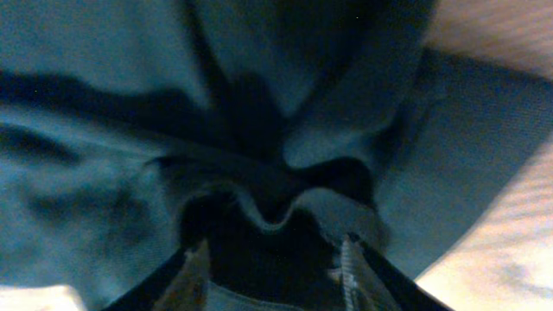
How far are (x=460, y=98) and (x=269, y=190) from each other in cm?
8.9

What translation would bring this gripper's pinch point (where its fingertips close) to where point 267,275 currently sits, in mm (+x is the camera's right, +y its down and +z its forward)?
(-2, 12, 13)

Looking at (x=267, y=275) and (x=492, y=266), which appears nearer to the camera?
(x=267, y=275)

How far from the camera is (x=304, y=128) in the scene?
0.122m

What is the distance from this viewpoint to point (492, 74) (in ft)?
0.377

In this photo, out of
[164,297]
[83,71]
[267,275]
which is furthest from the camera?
[83,71]

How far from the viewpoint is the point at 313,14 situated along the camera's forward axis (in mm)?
110

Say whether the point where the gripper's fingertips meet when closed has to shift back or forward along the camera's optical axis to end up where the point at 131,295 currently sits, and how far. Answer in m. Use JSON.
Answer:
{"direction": "back", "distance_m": 0.035}

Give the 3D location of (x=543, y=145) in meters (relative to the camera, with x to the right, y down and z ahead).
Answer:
(0.123, -0.004, 0.126)

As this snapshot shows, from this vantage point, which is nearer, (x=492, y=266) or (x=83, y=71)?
(x=83, y=71)

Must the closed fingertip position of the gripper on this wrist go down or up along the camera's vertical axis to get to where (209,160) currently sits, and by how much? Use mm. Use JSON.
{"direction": "up", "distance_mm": 32}

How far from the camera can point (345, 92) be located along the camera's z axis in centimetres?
11.4

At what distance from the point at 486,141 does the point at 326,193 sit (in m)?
0.075

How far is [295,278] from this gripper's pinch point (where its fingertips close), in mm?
21

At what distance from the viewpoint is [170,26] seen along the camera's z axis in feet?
0.367

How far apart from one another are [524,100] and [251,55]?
0.380 feet

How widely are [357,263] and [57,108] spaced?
0.150 metres

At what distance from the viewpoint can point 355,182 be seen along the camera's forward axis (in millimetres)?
128

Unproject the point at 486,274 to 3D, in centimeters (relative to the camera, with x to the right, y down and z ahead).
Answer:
(12.7, 7.2, 16.7)

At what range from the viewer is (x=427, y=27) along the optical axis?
109mm

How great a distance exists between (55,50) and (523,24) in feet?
0.646

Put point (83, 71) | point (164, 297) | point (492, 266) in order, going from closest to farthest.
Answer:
1. point (164, 297)
2. point (83, 71)
3. point (492, 266)

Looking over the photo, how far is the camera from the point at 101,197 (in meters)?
0.142

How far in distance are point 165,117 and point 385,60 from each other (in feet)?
0.327

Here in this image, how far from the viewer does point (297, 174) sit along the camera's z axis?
0.129 m

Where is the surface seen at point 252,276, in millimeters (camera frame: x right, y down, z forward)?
(-8, 46, 106)
